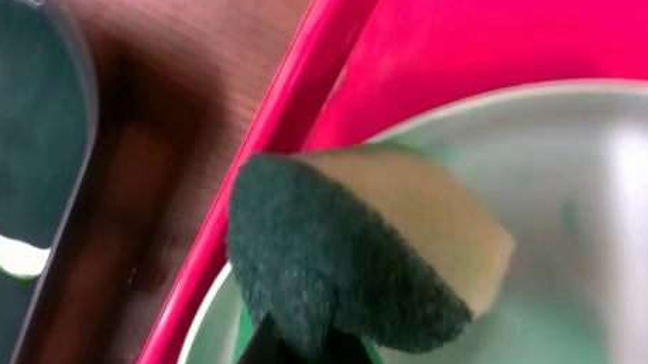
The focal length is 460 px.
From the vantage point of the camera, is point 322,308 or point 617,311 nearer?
point 322,308

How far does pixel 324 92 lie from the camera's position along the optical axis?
11.2cm

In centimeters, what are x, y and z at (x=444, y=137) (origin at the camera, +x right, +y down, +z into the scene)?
(2.9, -1.1, 11.4)

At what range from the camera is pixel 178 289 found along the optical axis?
118mm

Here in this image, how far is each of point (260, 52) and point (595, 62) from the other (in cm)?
8.4

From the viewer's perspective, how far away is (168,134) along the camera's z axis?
0.114 meters

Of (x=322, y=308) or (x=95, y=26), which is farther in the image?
(x=95, y=26)

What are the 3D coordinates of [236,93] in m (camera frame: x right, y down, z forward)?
(-0.022, -0.022, 0.114)

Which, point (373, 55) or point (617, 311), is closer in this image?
point (373, 55)

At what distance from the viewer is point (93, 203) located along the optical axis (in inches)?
4.57

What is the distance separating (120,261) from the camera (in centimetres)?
12.1

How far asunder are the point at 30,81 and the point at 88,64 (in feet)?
0.046

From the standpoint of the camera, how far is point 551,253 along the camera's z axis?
0.411ft

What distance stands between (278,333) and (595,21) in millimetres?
105

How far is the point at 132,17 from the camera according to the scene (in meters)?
0.107

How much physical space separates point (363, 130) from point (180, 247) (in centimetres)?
5.8

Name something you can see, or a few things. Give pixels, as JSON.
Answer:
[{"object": "green sponge", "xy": [349, 250]}]

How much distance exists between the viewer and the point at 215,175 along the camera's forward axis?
118 mm
